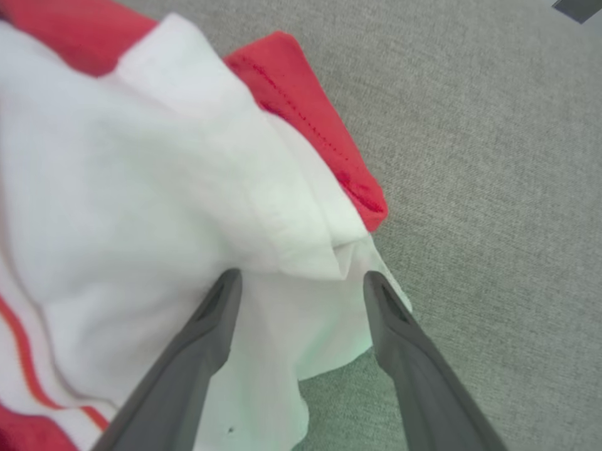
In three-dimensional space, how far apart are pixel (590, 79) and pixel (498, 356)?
Estimated: 15.2 centimetres.
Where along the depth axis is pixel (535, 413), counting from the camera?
Somewhere near 12.4 centimetres.
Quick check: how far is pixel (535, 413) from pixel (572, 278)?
5.9 centimetres
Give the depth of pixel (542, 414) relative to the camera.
Around 12.5 centimetres.
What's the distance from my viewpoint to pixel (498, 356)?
Depth: 12.3 centimetres.
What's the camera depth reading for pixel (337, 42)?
Around 12.9 centimetres.
